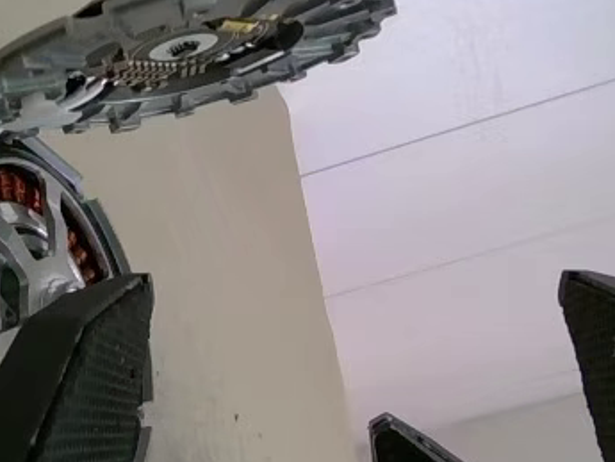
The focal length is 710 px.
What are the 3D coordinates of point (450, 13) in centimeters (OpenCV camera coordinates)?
(17.1, -25.9, 83.9)

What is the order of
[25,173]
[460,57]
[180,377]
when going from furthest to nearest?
[460,57], [180,377], [25,173]

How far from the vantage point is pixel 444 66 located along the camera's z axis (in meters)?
0.893

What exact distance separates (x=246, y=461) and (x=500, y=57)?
675 millimetres

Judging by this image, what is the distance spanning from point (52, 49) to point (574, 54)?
2.897 feet

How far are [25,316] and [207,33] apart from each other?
0.245 feet

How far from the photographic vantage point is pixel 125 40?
133 millimetres

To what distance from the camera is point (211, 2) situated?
0.383ft

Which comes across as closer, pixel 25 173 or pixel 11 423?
pixel 11 423

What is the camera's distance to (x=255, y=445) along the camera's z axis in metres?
0.398

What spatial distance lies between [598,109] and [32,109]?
36.89 inches

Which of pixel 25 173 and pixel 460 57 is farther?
pixel 460 57

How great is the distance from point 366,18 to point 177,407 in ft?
0.675

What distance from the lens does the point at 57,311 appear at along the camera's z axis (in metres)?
0.081

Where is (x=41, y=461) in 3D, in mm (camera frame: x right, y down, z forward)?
(-23, 20, 61)

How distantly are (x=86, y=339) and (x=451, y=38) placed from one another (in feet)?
2.794

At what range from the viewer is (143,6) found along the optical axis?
0.374 feet

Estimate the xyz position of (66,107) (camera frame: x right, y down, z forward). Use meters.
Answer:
(-0.055, -0.028, 0.158)

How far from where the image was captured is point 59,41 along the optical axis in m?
0.117

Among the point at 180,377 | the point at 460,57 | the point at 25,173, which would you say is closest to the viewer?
the point at 25,173

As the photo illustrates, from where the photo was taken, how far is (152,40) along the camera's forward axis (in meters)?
0.145

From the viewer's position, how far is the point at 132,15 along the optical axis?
0.115 metres
